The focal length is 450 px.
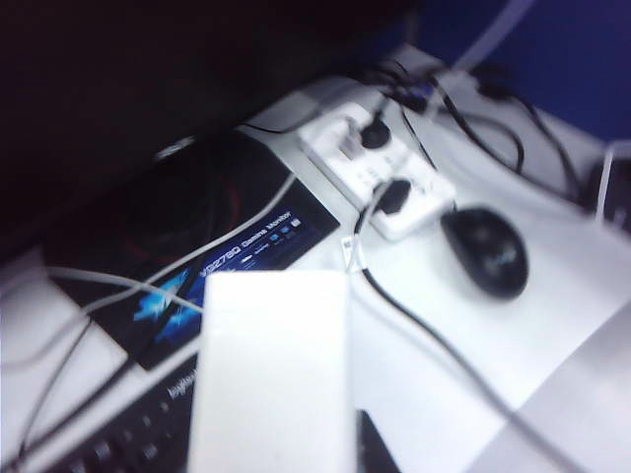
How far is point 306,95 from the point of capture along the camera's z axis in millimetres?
612

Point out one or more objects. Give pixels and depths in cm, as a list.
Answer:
- mouse (485,252): 42.3 cm

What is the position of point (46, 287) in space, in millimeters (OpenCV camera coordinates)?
(-269, 48, 437)

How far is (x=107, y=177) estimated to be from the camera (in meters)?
0.336

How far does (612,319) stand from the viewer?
433mm

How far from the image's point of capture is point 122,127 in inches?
12.33

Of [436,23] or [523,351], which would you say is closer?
[523,351]

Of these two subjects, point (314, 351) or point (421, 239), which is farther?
point (421, 239)

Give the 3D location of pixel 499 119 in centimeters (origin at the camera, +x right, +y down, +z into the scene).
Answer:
(26.0, -17.5, 66.6)

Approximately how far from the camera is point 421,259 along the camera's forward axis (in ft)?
1.508

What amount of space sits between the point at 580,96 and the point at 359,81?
30.4cm

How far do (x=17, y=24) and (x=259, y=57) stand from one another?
176 millimetres

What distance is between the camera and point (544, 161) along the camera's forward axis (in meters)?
0.616

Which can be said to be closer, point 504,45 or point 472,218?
point 472,218

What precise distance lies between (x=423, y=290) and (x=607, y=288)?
0.181 meters

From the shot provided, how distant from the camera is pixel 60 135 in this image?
284 millimetres

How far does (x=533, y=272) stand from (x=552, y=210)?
0.089 m

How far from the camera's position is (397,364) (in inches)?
15.66
